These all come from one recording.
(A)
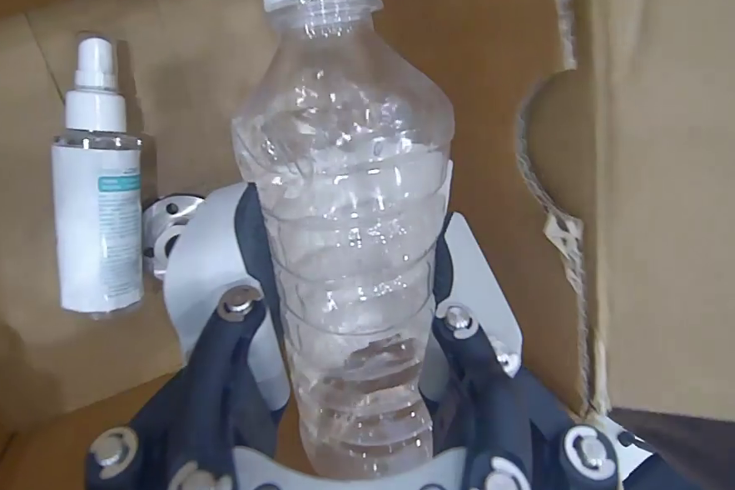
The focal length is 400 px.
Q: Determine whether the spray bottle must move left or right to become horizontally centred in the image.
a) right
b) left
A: a
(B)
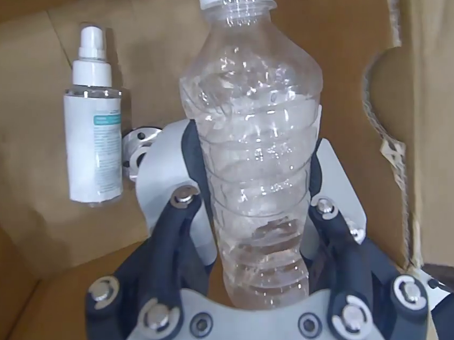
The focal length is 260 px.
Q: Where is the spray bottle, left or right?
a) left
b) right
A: a
